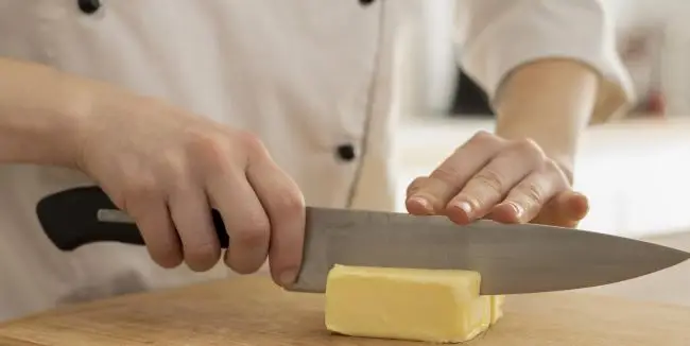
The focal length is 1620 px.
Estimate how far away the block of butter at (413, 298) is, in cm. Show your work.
Opposite edges: (324, 304), (502, 312)
True span ≈ 8.6 cm
Span in pixels = sqrt((502 - 324)^2 + (312 - 304)^2) = 178 px
Depth = focal length * true span / span in pixels = 1620 * 8.6 / 178 = 78.3 cm
